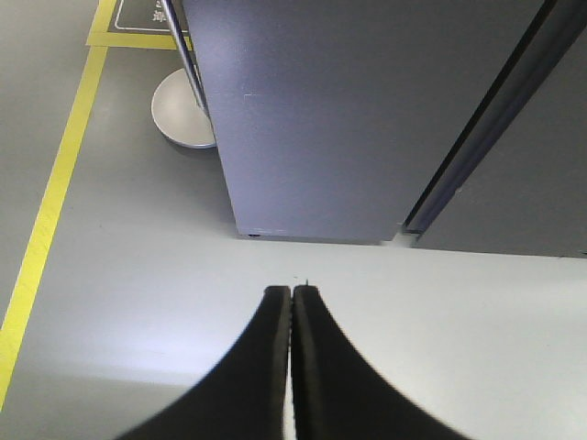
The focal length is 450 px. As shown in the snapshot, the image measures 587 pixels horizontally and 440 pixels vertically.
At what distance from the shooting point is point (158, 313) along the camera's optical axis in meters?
1.041

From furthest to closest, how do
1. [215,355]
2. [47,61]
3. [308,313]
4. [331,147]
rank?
[47,61] > [215,355] > [331,147] > [308,313]

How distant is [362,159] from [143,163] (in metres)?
0.689

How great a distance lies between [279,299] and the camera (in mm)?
106

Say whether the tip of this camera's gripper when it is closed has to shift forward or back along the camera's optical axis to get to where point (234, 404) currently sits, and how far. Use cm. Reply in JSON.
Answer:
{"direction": "back", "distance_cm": 5.4}

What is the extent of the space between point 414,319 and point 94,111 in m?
1.007

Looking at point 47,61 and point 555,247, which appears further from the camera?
point 47,61

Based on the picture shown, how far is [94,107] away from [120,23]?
315mm

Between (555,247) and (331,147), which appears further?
(555,247)

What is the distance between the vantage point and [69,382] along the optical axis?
981 mm

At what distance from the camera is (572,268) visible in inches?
42.70

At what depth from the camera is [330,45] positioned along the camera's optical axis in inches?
20.39

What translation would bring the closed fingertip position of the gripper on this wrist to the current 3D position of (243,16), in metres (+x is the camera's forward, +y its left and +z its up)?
(0.368, 0.053, 0.232)

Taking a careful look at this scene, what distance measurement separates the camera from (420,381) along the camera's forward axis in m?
0.981

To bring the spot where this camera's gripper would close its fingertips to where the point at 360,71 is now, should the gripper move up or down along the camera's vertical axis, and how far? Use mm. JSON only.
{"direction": "up", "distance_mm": 193}

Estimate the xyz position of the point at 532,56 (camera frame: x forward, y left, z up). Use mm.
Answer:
(521, -271, 170)

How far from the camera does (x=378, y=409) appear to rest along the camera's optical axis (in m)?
0.067

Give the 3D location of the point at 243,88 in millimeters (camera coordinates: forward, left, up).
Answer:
(593, 65, 153)

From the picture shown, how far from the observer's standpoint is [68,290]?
106.8cm

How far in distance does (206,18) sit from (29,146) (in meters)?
0.959

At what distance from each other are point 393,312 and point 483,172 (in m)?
0.427

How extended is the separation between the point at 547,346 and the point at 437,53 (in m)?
0.791

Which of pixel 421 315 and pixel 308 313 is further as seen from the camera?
pixel 421 315

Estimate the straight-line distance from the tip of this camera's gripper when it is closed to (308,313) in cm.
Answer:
2.2

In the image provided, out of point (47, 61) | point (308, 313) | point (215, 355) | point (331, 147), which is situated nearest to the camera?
point (308, 313)

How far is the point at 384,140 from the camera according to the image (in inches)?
26.94

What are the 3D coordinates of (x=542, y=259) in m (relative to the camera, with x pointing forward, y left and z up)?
(1.096, -0.595, -0.130)
